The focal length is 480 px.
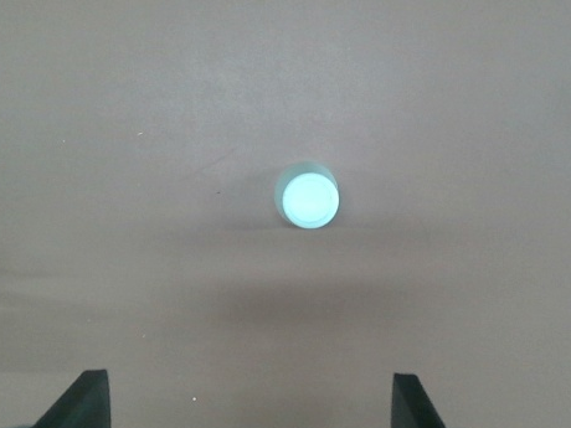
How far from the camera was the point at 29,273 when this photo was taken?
56.7 centimetres

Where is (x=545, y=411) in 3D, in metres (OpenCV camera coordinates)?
(0.328, 0.249, 0.600)

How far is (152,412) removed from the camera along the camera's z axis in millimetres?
592

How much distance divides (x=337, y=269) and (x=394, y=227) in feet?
0.275

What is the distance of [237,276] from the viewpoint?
0.571 m

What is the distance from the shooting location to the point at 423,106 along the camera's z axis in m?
0.548

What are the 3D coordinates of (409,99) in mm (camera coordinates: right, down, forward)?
(141, -131, 547)

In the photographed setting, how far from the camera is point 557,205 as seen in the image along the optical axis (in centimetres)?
56.6

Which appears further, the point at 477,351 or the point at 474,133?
the point at 477,351

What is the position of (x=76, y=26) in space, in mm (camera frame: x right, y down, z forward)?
(-233, -209, 530)

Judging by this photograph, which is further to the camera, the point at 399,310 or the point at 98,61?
the point at 399,310

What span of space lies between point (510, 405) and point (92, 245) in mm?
550

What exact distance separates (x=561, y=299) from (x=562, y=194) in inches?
5.10

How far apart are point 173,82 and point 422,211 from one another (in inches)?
12.73

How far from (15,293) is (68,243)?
3.55 inches

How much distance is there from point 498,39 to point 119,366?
1.930 feet

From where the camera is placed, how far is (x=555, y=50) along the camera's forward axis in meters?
0.541

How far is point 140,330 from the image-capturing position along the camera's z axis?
0.578 metres

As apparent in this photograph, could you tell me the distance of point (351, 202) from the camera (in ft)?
1.843

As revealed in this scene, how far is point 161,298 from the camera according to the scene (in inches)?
22.57
